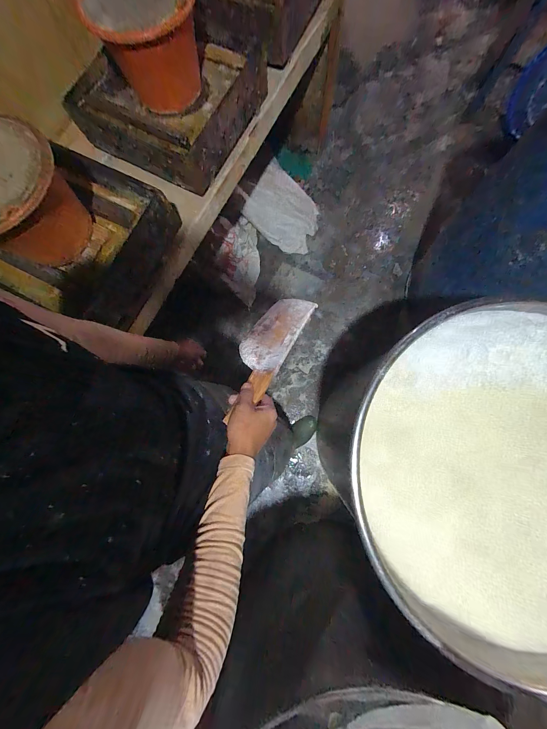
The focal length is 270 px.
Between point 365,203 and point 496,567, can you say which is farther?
point 365,203

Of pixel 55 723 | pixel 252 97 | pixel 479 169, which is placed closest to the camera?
pixel 55 723

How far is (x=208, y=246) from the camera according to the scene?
149.8cm

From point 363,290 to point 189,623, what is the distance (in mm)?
1590

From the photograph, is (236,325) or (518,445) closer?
(518,445)

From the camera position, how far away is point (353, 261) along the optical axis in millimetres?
1613

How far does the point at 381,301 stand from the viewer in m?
1.54

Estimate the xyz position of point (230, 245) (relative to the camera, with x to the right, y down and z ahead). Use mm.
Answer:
(-242, -675, 1542)

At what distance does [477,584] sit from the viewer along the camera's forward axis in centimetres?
64.6

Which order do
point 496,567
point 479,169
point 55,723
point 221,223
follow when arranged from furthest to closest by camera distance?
point 479,169 → point 221,223 → point 496,567 → point 55,723

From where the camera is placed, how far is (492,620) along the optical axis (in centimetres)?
62.5

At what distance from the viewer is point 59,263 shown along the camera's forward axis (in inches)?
28.43

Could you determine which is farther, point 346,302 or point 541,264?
point 346,302

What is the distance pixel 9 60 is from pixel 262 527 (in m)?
2.00

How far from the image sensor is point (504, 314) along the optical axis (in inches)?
26.67

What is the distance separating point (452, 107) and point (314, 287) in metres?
1.60

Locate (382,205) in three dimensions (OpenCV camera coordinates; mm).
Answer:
(666, -973, 1660)

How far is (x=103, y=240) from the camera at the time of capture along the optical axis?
2.465 ft

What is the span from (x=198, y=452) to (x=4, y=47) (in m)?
1.40

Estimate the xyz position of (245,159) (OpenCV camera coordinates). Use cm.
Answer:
(-9.7, -71.4, 94.7)

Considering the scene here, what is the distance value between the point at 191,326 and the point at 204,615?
1348 mm

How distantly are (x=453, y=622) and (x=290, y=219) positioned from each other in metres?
1.78

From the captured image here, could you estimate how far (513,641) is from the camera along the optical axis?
2.014ft
